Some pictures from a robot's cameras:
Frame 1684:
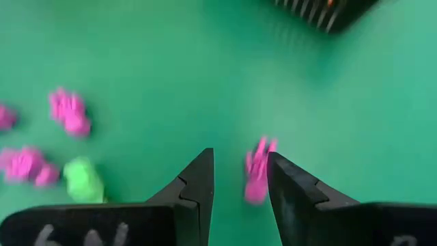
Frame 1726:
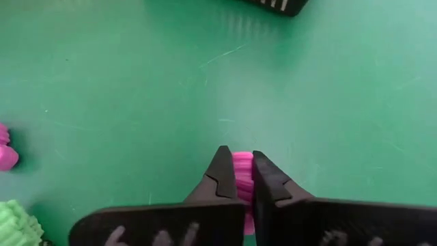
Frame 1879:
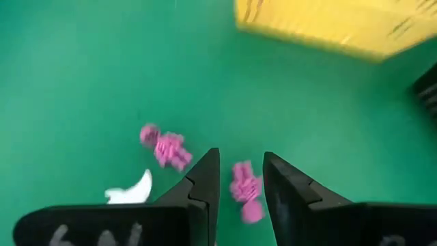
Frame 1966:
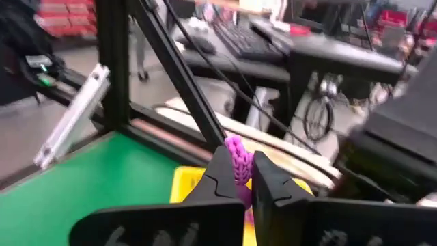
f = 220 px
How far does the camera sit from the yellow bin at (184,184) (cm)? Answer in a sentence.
Seen from the camera, the yellow bin at (184,184) lies at a depth of 24.1 centimetres.

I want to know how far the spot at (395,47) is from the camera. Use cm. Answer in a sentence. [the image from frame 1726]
The depth of the spot at (395,47) is 15.2 centimetres.

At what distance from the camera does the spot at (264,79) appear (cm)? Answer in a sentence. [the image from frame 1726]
Relative to the camera, the spot at (264,79) sits at a depth of 14.0 centimetres.

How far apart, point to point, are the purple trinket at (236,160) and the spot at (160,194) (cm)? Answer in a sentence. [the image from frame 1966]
The purple trinket at (236,160) and the spot at (160,194) sit about 21.4 centimetres from each other.

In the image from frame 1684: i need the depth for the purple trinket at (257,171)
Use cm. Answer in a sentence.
The purple trinket at (257,171) lies at roughly 13.7 centimetres from the camera.

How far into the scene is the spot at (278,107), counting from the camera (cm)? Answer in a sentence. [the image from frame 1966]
The z-distance from the camera to the spot at (278,107) is 70.1 centimetres.

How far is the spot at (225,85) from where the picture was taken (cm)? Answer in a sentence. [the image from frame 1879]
Measured from the camera, the spot at (225,85) is 17.1 centimetres away.

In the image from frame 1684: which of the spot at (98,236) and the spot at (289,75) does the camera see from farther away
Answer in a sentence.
Of the spot at (98,236) and the spot at (289,75), the more distant from the viewpoint is the spot at (289,75).

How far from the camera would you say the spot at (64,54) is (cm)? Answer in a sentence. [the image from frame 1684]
Looking through the camera, the spot at (64,54) is about 17.2 centimetres away.

